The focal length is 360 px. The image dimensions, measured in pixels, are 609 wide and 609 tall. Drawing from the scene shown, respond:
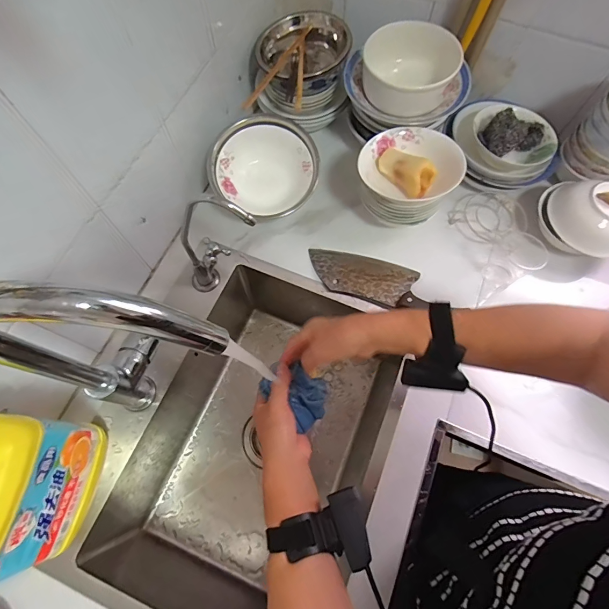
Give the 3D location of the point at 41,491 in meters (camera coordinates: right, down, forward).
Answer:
(-0.271, 0.192, 0.373)

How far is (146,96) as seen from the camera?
17.78 inches

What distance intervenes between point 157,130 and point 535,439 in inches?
26.58

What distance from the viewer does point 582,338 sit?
302mm

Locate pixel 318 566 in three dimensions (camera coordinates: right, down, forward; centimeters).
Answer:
(1.3, 24.3, 33.6)

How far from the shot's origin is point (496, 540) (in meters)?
0.381

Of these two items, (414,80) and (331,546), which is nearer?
(331,546)

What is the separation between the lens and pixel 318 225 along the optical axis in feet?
2.134

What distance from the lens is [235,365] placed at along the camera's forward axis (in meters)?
0.732

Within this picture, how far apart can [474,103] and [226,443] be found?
2.687ft

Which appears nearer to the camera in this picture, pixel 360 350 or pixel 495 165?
pixel 360 350

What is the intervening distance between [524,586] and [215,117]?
693 mm

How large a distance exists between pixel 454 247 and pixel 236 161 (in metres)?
0.403

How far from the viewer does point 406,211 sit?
1.835ft

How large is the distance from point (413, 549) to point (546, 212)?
54.8 cm

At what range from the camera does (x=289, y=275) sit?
59.9cm

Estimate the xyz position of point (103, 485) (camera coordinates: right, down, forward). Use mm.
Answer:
(-267, 241, 483)

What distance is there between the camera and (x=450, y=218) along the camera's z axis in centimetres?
64.9

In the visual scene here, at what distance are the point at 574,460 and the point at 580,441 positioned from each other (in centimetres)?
2.8

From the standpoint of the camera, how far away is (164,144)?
0.506 m

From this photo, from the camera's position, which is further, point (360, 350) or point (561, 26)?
point (561, 26)

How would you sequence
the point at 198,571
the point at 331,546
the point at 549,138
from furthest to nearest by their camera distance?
1. the point at 549,138
2. the point at 198,571
3. the point at 331,546

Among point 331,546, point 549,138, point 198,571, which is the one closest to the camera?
point 331,546
